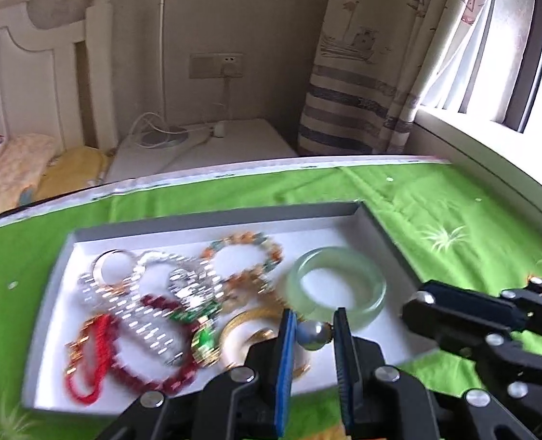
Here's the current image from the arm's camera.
[INFO] which farther point (514, 344) or the white nightstand at (201, 150): the white nightstand at (201, 150)
[INFO] shallower of the grey pearl earring at (314, 334) and the curtain at (389, 49): the grey pearl earring
[INFO] point (280, 47) depth: 894 mm
[INFO] camera range to point (334, 98): 724 mm
[INFO] additional distance point (365, 141) beyond point (471, 328): 648 mm
[INFO] estimated 3D distance, the grey pearl earring at (314, 334) to the white nightstand at (201, 150): 744 mm
